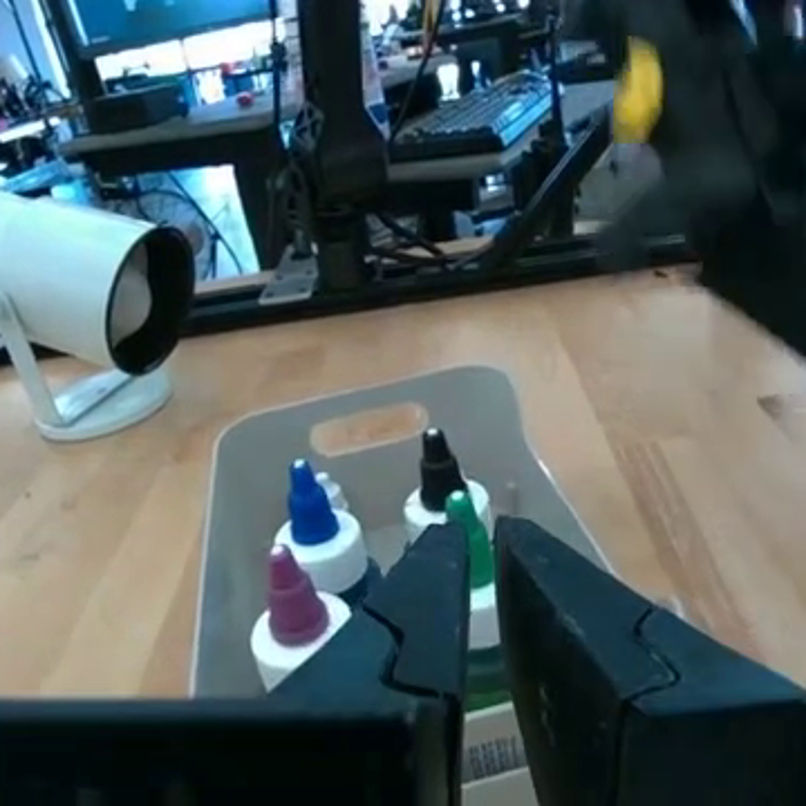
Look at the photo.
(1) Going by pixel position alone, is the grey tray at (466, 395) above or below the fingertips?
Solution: above
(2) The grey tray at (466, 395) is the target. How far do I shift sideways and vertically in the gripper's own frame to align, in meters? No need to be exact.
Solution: right 0.02 m, then down 0.06 m
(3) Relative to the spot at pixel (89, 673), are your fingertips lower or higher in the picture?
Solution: higher
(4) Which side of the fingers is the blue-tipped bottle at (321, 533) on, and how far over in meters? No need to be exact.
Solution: left 0.04 m
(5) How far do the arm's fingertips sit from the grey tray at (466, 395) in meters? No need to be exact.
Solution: 0.25 m
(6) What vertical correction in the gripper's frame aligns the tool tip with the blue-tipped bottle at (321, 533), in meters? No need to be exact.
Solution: down 0.06 m
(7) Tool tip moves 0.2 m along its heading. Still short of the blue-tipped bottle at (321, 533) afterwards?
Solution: no
